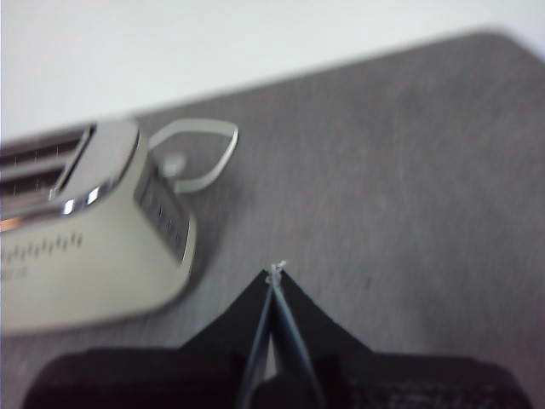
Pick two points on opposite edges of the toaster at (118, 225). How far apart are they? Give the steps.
Real size: about 20.4 cm
Opposite edges: (116, 121), (121, 316)
Size in the image = sqrt((121 - 116)^2 + (316 - 121)^2) = 195 px
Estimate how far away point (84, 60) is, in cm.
74.9
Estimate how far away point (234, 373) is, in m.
0.06
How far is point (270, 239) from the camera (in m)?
0.48
